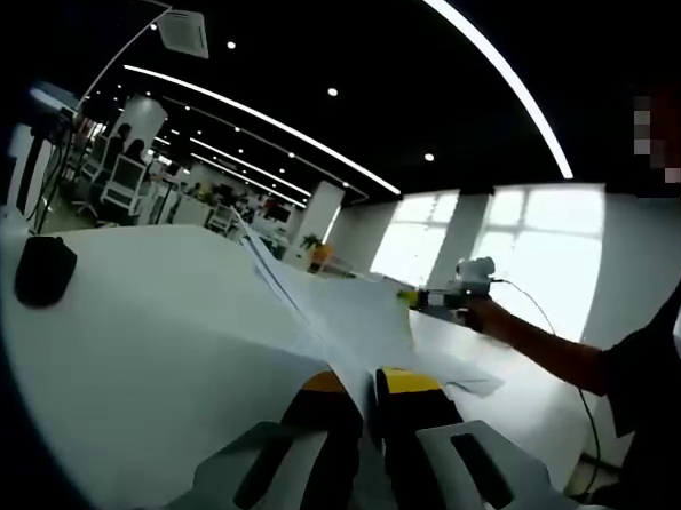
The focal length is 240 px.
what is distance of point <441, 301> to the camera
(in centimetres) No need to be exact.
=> Around 46 cm.
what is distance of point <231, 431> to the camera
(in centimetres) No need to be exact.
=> Around 13 cm.
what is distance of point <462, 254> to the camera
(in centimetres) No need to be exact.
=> Around 299 cm.
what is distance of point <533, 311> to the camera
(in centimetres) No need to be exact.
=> Around 184 cm.
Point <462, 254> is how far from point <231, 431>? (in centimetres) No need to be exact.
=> Best guess: 336 cm.
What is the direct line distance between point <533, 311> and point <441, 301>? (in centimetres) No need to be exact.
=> Around 230 cm, point to point.
